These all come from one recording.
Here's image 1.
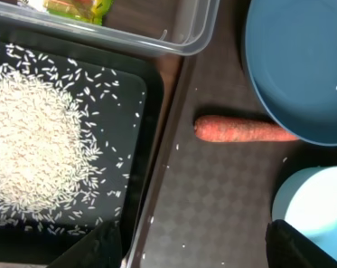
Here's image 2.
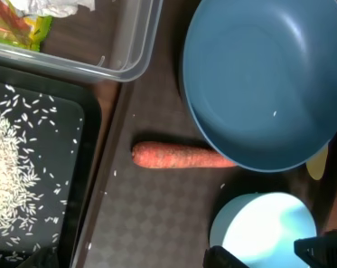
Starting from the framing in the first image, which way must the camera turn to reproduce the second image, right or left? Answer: Right.
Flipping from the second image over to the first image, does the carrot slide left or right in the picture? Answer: Right.
